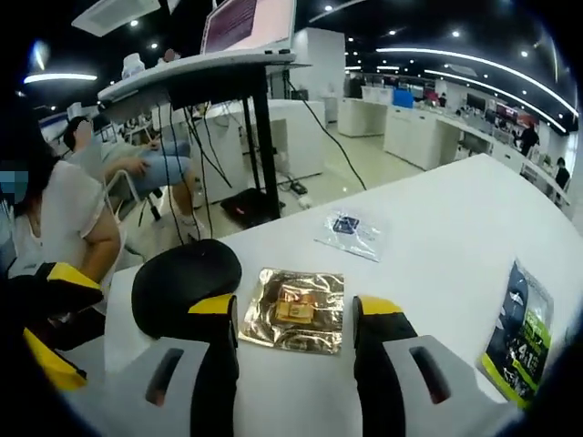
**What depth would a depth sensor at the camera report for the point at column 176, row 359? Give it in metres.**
0.046m

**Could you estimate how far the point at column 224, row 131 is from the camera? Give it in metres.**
1.267m

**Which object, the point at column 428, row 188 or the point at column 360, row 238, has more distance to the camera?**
The point at column 428, row 188

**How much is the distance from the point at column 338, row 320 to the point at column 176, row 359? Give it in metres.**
0.099m

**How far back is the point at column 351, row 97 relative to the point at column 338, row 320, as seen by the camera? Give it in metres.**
2.624m

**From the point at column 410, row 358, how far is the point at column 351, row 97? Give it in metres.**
3.479m

